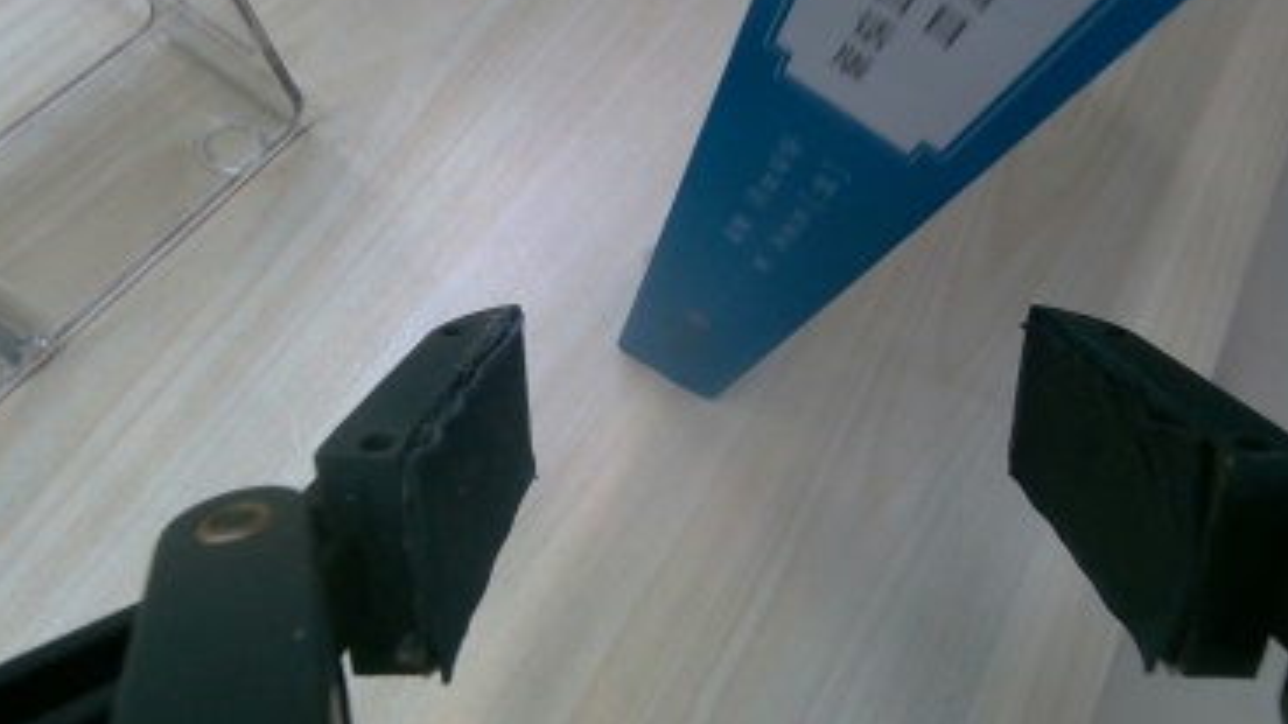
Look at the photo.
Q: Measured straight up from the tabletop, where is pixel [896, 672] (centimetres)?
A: Its height is 0.0 cm.
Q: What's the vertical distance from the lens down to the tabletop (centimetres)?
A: It's 18.2 cm up.
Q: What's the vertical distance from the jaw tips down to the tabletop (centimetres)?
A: I'd estimate 7.6 cm.
